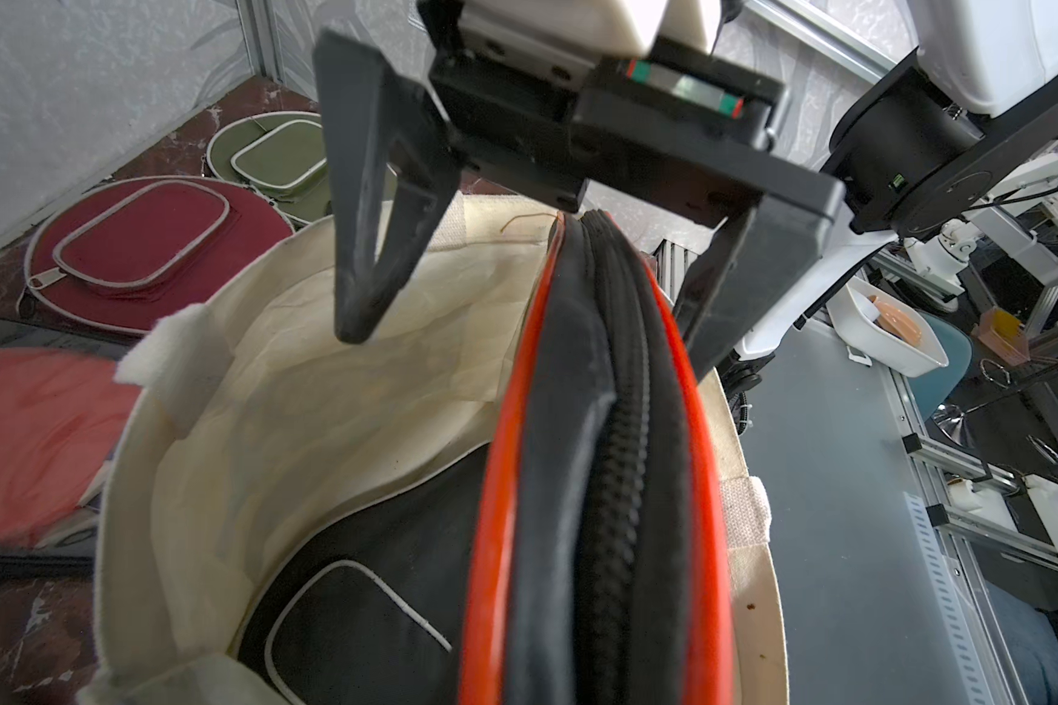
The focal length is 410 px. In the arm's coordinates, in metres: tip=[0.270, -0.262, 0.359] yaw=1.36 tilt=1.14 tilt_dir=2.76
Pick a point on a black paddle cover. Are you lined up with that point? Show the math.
Black paddle cover: at (356, 616)
Going straight down, the gripper lands at: (571, 578)
Error right in the picture: about -0.069 m
Error up in the picture: about 0.018 m (measured parallel to the ground, though from here the point appears below the landing spot)
Picture right, in the arm's axes = (cos(yaw), sin(yaw)) = (cos(1.36), sin(1.36)) = (0.209, 0.978)
Picture up, in the arm's axes = (-sin(yaw), cos(yaw)) = (-0.978, 0.209)
Move = error right * picture right + error up * picture up = -0.069 * (0.209, 0.978) + 0.018 * (-0.978, 0.209) = (-0.032, -0.064) m
Target = tip + move = (0.270, -0.262) + (-0.032, -0.064) = (0.238, -0.326) m
Length of the move = sqrt((-0.032)^2 + (-0.064)^2) = 0.072 m
Lined up (within 0.02 m)? 0.072 >= 0.02, so no
